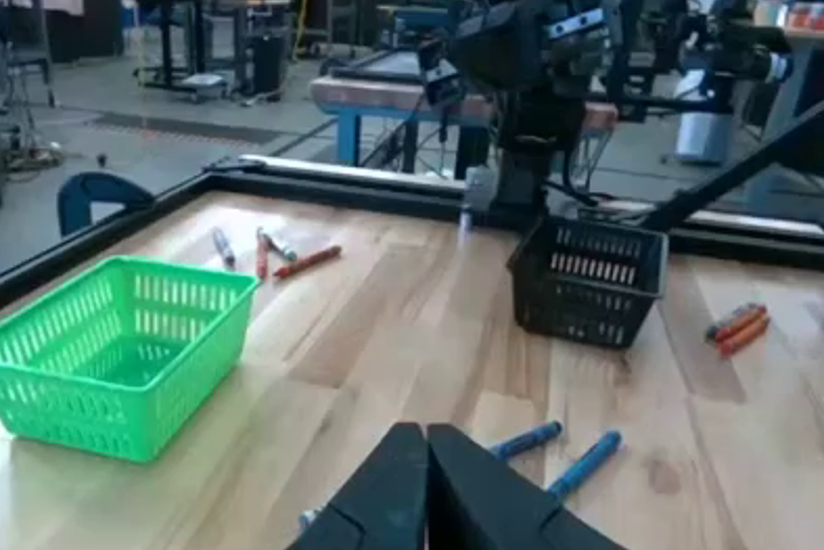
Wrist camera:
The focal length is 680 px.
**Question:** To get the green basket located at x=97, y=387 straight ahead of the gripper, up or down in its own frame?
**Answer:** You'd move down.

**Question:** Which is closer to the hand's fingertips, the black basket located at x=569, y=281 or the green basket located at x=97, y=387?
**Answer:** Go with the green basket.

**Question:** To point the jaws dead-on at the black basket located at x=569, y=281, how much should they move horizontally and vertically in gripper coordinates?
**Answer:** Shift 134 mm right and 72 mm down.

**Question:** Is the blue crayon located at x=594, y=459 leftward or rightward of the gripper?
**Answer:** Right.

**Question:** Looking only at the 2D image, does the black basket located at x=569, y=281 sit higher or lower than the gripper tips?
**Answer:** In the 2D image, the black basket located at x=569, y=281 appears higher than the gripper tips.

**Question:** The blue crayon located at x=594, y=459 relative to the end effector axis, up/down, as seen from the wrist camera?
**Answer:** It's 138 mm down.

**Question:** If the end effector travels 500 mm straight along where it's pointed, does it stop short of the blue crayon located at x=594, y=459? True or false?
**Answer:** False

